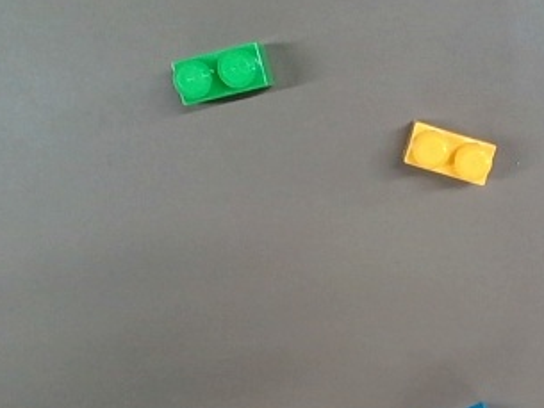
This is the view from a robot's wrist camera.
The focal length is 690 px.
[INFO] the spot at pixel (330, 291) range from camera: 56.2cm
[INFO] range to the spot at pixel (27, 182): 58.0cm
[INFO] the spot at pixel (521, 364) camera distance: 55.0cm
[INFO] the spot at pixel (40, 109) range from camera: 56.9cm
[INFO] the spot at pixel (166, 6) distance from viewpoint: 54.3cm
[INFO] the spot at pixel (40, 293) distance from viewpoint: 59.5cm
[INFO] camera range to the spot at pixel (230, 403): 59.0cm
